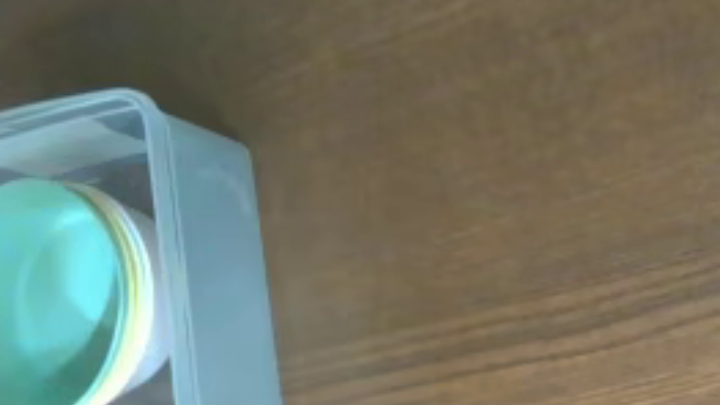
> is the point at (453,20) more distant from the lens than the point at (718,368)
Answer yes or no.
yes
> Which is farther out, the point at (209,47) or the point at (496,400)?
That would be the point at (209,47).
> Range to the point at (636,102)?
About 398 millimeters.
> distance from camera to the point at (45,203)?
Estimated at 463 millimeters.
> Now find how far the point at (360,119) is from the point at (209,47).
They're about 105 millimeters apart.
> How far into the scene is the point at (360,119), counting from the camera?
It's about 458 millimeters away.
